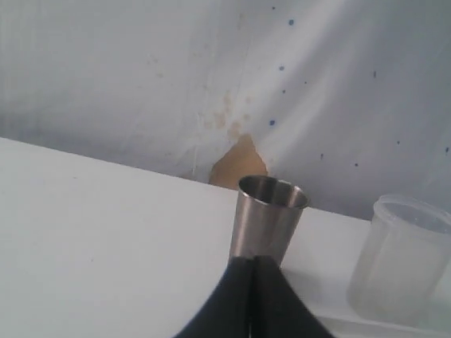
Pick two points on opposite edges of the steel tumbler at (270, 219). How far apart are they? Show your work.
Actual span ≈ 7.1 cm
Edge pixels: (235, 215), (297, 223)
Span in the image = √((297 − 235)² + (223 − 215)²) = 63 px
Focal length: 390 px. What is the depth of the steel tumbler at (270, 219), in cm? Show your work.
Distance = focal length × actual span ÷ span in the image = 390 × 7.1 ÷ 63 = 44.0 cm
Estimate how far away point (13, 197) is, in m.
0.56
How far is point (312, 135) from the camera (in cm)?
77.1
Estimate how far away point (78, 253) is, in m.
0.47
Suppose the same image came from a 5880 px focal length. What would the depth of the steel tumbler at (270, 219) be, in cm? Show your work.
Distance = focal length × actual span ÷ span in the image = 5880 × 7.1 ÷ 63 = 662.7 cm
